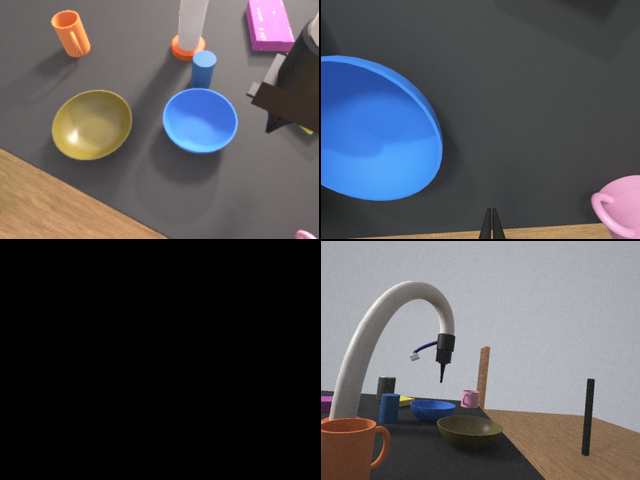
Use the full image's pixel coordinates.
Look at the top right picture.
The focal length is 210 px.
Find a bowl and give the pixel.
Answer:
(375,131)

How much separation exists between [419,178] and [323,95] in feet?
0.41

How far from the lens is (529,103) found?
0.21 metres

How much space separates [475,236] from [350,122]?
1.84 m

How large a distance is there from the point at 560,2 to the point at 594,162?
0.18m

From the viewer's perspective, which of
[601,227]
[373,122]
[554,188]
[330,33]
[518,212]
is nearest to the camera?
[330,33]

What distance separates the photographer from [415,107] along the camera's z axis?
215 millimetres

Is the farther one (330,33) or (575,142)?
(575,142)

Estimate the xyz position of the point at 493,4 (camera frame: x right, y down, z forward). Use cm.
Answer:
(1.1, -9.6, 17.1)

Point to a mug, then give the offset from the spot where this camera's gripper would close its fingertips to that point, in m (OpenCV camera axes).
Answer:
(619, 207), offset (0.157, 0.049, 0.120)

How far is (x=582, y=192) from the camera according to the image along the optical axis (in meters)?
0.28

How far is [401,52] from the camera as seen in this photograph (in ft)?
0.64

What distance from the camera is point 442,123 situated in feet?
0.76

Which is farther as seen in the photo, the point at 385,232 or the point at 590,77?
the point at 385,232

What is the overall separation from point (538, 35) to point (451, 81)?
0.300ft

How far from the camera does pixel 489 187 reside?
0.28 metres

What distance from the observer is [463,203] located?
0.30 m

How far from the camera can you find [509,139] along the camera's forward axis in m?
0.24

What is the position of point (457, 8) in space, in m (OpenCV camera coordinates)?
(-0.020, -0.094, 0.174)
